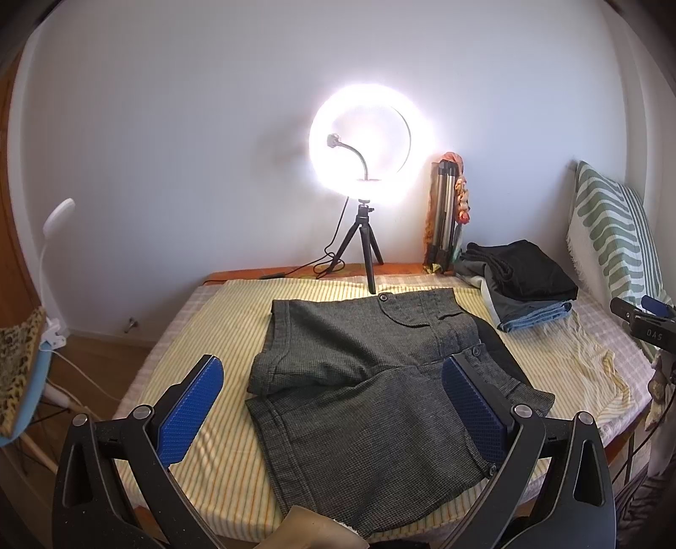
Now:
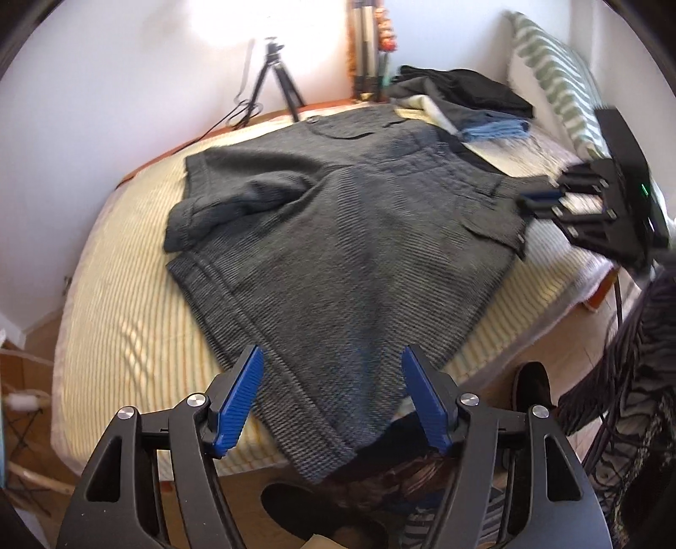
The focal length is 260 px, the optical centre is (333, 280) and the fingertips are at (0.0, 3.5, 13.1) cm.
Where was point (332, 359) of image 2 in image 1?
[340, 503]
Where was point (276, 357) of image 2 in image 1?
[308, 491]
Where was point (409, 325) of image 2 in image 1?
[393, 496]
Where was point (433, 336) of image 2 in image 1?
[403, 508]
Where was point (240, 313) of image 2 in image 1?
[293, 457]
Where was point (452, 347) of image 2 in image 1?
[412, 518]
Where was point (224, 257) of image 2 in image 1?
[291, 414]
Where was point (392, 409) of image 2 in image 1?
[364, 537]
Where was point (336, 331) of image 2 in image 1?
[348, 489]
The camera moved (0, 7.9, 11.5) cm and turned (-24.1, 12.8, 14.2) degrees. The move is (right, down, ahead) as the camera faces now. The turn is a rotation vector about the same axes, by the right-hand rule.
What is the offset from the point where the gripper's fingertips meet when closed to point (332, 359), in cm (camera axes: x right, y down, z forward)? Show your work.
Match in image 1: (340, 503)
Lens distortion: too large to triangulate
Depth by eye ≈ 15.6 cm
Right of the camera ≈ -0.1 cm
Down from the camera ≈ 4.9 cm
From the fingertips = (right, down, depth) - fingertips = (-0.1, 4.9, 15.6) - (0.0, 3.5, 13.1) = (-0.1, 1.4, 2.5) cm
Between the fingers? no
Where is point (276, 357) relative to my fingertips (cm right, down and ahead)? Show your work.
Match in image 1: (308, 491)
Lens distortion: too large to triangulate
Depth by eye ≈ 16.7 cm
Right of the camera ≈ -3.8 cm
Down from the camera ≈ 5.2 cm
From the fingertips = (right, down, depth) - fingertips = (-3.8, 5.2, 16.7) - (0.0, 3.5, 13.1) = (-3.8, 1.7, 3.6) cm
Between the fingers? no
